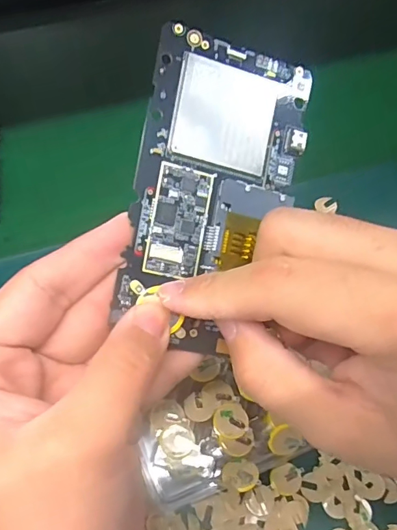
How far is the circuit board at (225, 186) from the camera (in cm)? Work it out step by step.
Opposite edges: (240, 47), (185, 351)
True size: about 12.8 cm
Size in pixels = sqrt((240 - 185)^2 + (351 - 47)^2) = 309 px
Focal length: about 460 px
Distance = focal length * true size / size in pixels = 460 * 12.8 / 309 = 19.1 cm
